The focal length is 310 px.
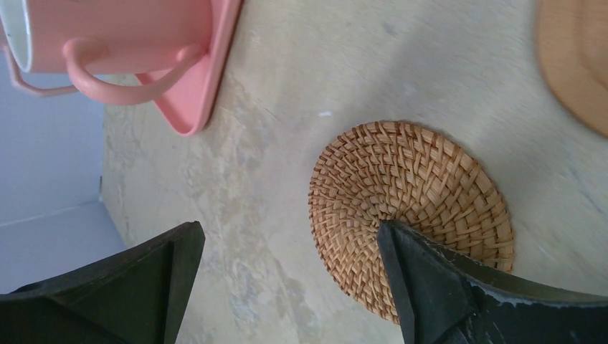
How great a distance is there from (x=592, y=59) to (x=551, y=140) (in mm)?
27

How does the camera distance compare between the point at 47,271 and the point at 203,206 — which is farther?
the point at 47,271

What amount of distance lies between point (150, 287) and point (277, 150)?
0.394ft

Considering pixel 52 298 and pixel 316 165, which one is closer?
pixel 52 298

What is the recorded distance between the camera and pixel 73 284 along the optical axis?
73mm

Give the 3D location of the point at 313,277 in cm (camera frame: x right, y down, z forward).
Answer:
(0.3, 6.9, 20.7)

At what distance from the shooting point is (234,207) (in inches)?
9.98

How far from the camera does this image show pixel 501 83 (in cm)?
11.3

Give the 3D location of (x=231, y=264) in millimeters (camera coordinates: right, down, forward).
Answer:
(-70, 80, 278)

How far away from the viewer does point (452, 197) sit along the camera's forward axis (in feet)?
0.422

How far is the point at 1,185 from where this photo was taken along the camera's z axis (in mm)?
450

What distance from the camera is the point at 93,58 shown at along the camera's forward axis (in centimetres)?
16.3

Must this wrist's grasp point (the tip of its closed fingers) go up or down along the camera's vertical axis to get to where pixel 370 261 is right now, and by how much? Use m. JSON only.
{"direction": "down", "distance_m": 0.020}

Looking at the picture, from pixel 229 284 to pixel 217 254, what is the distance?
3.0 centimetres

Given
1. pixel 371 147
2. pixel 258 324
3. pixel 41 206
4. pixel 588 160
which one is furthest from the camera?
pixel 41 206

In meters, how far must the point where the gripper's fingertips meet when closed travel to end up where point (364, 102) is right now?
0.071

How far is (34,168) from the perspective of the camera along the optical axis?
463 millimetres

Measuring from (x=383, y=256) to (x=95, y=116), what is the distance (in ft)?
1.623

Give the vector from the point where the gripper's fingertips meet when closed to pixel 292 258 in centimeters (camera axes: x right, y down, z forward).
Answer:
(-0.3, 3.4, 6.9)

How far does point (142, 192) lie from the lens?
0.392m

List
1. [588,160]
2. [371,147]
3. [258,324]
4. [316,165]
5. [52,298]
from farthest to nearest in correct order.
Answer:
[258,324] > [316,165] > [371,147] > [588,160] > [52,298]

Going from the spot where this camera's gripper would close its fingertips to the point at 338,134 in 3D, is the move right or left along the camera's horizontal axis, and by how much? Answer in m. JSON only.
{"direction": "right", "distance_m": 0.024}

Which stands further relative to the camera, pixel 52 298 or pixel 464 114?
pixel 464 114

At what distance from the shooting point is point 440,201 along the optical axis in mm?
132

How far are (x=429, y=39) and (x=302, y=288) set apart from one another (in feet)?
0.566

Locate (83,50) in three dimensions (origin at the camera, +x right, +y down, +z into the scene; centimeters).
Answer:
(-11.7, -6.5, 15.8)

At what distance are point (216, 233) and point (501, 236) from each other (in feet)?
0.763
